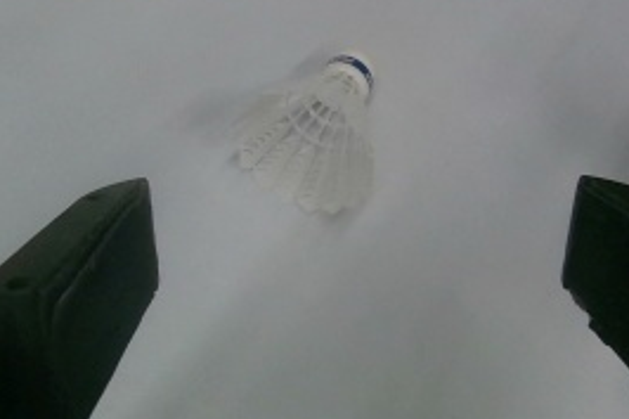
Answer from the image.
[request] how wide the white plastic shuttlecock is, in mm?
[reply] 62 millimeters
[request] How far does the white plastic shuttlecock lie from the point of view of this shot, in mm?
[reply] 250 millimeters
